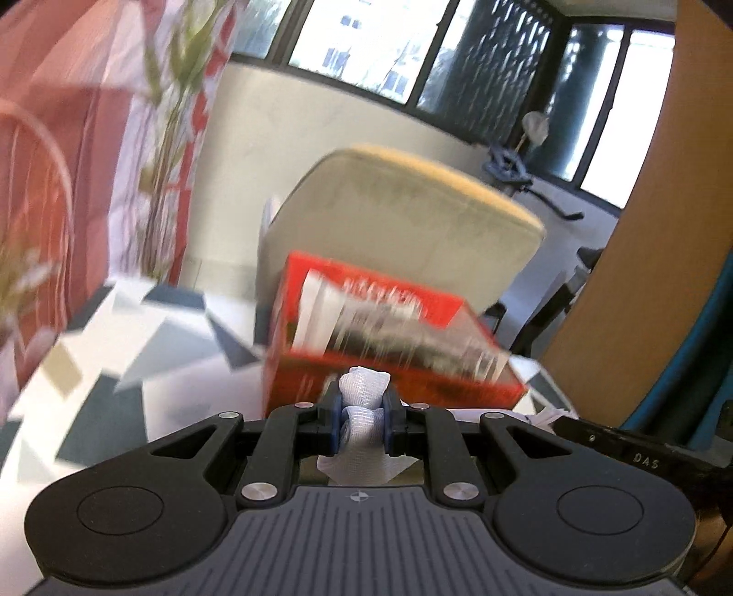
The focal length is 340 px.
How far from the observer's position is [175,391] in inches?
13.97

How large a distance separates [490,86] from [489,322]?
4.816 feet

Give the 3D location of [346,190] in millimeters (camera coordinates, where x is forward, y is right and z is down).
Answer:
(442, -20, -160)

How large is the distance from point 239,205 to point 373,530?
5.575 ft

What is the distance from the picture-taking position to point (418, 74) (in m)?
1.515

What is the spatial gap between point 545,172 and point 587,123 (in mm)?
422

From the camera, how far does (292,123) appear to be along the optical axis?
1.399 meters

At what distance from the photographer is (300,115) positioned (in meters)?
1.389

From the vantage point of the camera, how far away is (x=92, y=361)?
0.326m

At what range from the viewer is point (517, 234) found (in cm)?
49.8

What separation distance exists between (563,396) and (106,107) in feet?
3.271

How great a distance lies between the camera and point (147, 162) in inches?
18.98

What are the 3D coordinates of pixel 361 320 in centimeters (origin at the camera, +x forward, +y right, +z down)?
(34.8, 0.0, 1.2)

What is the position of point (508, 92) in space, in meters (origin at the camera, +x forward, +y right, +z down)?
(1.688, 0.920, -1.357)

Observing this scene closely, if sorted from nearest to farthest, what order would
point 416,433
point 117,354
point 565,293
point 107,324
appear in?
point 416,433 → point 117,354 → point 107,324 → point 565,293

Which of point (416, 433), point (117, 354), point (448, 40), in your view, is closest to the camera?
point (416, 433)

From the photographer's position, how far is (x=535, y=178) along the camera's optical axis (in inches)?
62.78

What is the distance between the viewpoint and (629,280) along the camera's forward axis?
60.1cm

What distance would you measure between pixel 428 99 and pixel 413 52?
0.295m

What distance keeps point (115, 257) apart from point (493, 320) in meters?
1.258

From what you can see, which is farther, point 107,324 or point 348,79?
point 348,79

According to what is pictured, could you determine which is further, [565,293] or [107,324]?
[565,293]

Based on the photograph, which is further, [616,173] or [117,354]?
[616,173]
